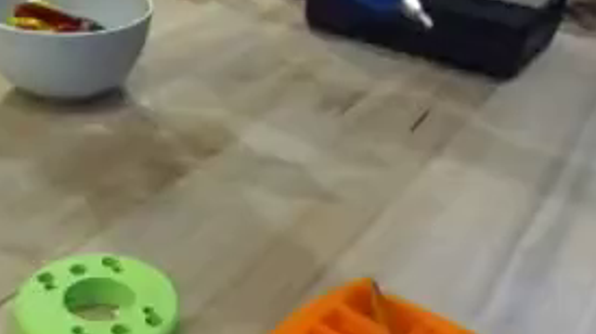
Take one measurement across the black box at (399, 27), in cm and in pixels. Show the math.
Actual span ≈ 25.4 cm
Opposite edges: (305, 22), (554, 36)
Apparent span = √((554 − 305)² + (36 − 22)²) = 249 px
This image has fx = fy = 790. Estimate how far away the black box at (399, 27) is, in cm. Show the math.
Depth = focal length × actual span ÷ apparent span = 790 × 25.4 ÷ 249 = 80.6 cm
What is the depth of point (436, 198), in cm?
57.5
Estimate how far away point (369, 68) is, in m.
0.773
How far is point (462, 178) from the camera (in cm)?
60.2
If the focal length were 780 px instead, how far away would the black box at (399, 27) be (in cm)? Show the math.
Depth = focal length × actual span ÷ apparent span = 780 × 25.4 ÷ 249 = 79.6 cm
